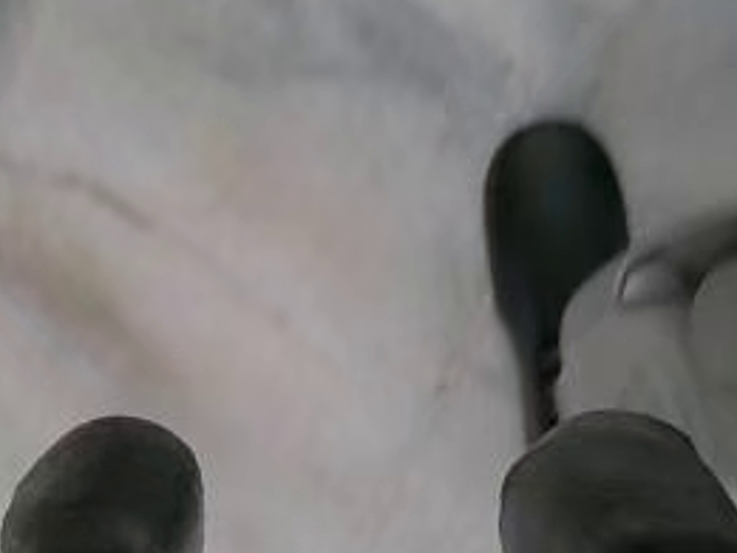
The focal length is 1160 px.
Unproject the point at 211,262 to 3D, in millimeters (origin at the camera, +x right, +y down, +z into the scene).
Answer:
(-79, -6, 569)

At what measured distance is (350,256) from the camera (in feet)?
1.875

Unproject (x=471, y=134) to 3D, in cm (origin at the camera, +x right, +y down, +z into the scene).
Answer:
(4.8, -6.6, 56.8)

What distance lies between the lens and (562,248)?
21.62 inches

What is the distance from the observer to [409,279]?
22.58 inches

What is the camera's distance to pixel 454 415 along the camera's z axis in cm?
58.0

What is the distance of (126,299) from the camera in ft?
1.865

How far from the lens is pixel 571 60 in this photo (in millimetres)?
565

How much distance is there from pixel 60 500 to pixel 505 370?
50.6cm

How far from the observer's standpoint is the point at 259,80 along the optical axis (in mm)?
563

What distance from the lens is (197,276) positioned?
56.9cm

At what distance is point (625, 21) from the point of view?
0.564 m

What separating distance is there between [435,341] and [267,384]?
0.086m

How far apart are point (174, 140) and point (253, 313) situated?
0.093m

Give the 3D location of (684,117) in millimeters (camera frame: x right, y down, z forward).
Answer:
(148, -73, 569)

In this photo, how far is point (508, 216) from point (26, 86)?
241 millimetres
